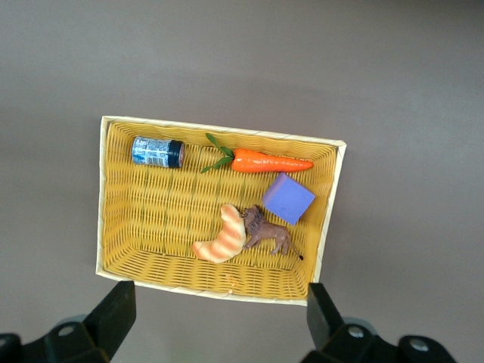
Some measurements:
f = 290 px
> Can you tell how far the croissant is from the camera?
523 mm
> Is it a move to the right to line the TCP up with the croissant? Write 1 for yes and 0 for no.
0
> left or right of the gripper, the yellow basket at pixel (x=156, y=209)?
left
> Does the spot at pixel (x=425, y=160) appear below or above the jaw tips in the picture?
above
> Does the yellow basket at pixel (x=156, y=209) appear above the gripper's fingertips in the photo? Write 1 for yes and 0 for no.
1
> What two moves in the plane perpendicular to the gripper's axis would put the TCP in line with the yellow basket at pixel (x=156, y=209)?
left by 148 mm / down by 36 mm
